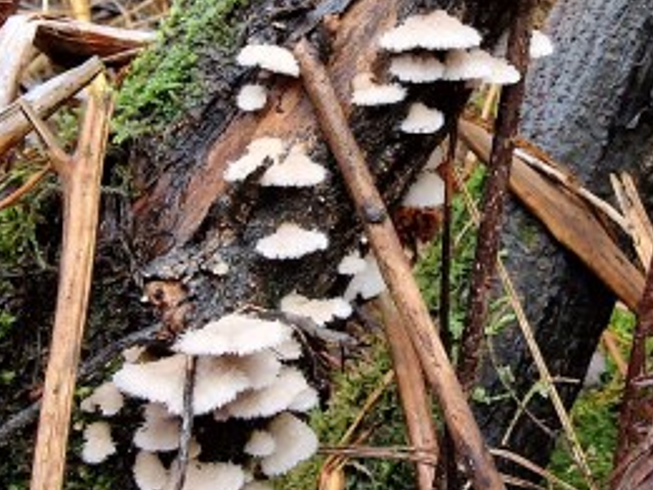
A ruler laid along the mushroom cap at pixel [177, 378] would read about 2.5 cm.
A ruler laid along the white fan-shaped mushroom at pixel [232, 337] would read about 2.1 cm.
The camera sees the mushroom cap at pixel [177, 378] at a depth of 27.2 cm.
